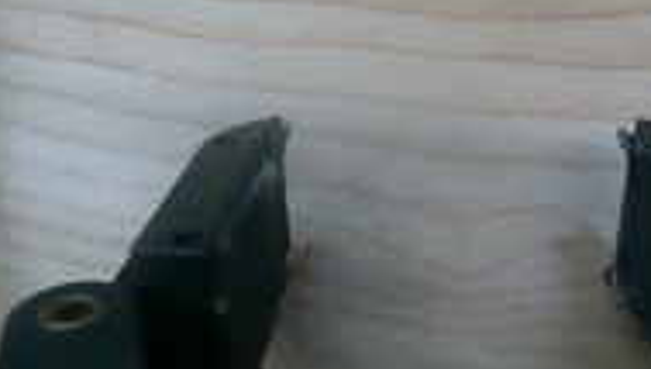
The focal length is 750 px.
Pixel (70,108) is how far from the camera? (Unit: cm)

That's 12.7 cm.

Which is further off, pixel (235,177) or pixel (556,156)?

Pixel (556,156) is deeper.

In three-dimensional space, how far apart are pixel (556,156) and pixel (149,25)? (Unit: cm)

7.4 cm or so.

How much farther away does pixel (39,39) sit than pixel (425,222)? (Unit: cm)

I'd say 2.1 cm.

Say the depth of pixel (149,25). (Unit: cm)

Pixel (149,25) sits about 13.4 cm away.

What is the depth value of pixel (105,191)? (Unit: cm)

Around 11.9 cm.

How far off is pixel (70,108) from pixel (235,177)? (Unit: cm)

They're about 5.8 cm apart.

